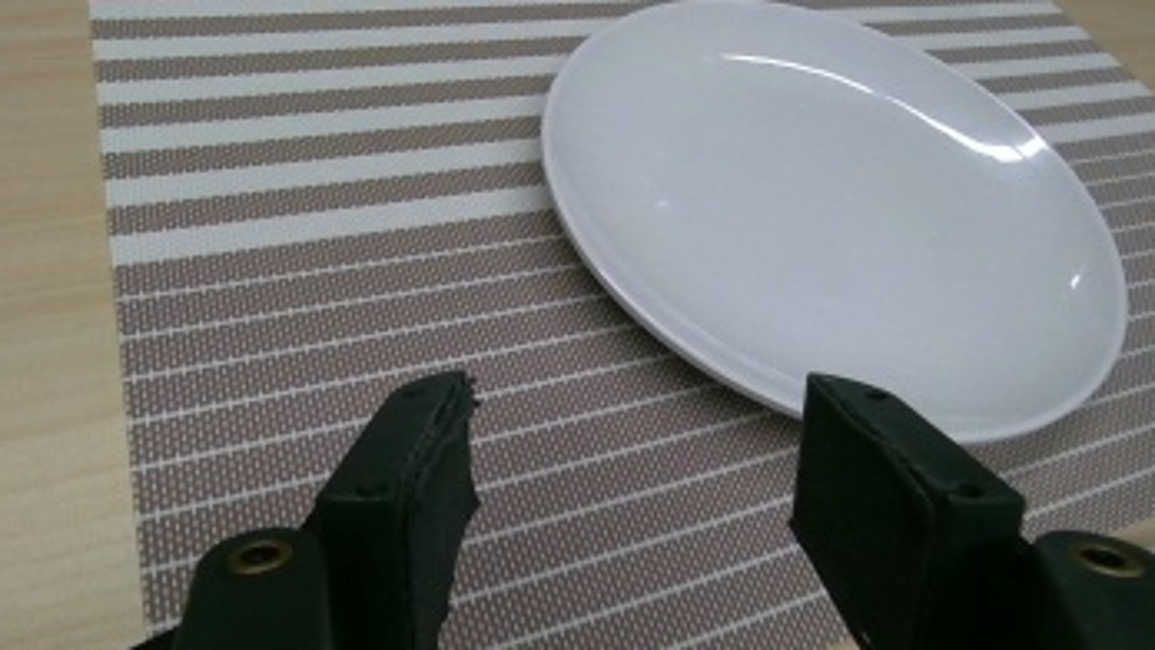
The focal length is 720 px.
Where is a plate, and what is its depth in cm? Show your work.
Pixel: (828, 220)
Edge pixels: (554, 83), (1109, 361)
Size in pixels = √((1109 − 554)² + (361 − 83)²) = 621 px
True size ≈ 19.6 cm
Depth = focal length × true size ÷ size in pixels = 720 × 19.6 ÷ 621 = 22.7 cm
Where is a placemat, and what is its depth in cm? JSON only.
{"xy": [346, 257], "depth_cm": 21.0}
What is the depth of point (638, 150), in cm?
25.1
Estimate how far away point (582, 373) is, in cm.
20.3
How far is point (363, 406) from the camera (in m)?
0.186
